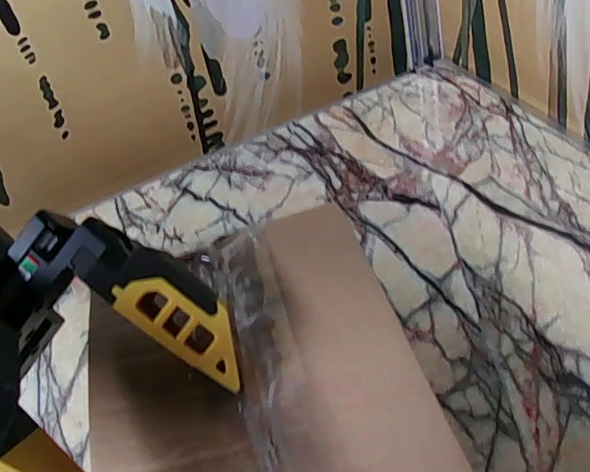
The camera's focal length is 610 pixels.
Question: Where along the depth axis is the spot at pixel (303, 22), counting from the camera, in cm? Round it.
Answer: Around 71 cm.

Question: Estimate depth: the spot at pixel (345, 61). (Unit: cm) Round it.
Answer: 76 cm, roughly.

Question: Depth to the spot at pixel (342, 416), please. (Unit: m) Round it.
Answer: I'd say 0.22 m.

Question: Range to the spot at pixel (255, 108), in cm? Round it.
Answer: 75 cm or so.

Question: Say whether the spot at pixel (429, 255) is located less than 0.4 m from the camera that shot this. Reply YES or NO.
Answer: NO

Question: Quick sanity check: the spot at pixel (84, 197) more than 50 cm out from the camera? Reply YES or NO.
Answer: YES

